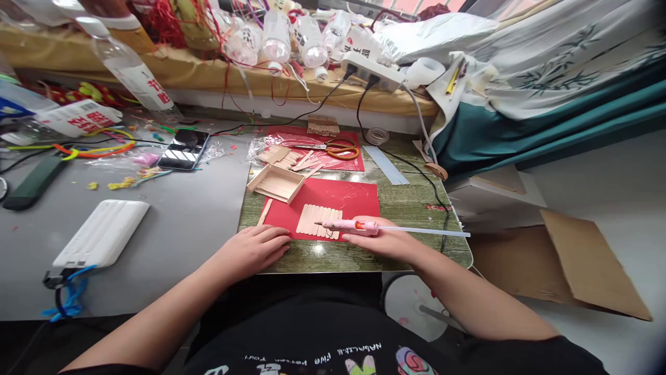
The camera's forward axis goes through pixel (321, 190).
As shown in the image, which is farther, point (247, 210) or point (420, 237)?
point (420, 237)

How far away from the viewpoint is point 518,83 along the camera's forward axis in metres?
0.48

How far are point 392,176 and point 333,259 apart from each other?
1.159ft

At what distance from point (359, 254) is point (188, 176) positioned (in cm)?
47.5

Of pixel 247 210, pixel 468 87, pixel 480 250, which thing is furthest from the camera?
pixel 480 250

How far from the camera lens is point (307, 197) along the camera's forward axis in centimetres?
42.0

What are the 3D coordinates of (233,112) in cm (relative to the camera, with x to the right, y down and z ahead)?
(-27.4, -32.6, 51.5)

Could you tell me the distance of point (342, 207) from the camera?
0.42 meters

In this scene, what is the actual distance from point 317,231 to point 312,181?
0.17 meters

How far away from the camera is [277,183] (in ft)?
1.35

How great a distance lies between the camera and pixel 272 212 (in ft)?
1.27

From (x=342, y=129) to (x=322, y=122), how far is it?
0.09 meters

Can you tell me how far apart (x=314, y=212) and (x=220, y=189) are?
0.773 feet

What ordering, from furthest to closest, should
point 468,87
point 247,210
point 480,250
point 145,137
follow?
point 480,250, point 468,87, point 145,137, point 247,210

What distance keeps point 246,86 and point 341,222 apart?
47.7 cm

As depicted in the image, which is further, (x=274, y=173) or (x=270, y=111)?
(x=270, y=111)

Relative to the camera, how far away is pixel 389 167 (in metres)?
0.52

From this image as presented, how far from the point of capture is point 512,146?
1.688ft

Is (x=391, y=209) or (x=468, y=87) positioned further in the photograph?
(x=468, y=87)

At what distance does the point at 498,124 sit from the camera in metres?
0.51

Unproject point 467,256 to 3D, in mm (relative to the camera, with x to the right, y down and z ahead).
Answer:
(381, 223, 428)

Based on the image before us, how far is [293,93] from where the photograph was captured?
1.364 feet

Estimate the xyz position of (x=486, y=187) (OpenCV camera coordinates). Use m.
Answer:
(0.648, -0.023, 0.643)
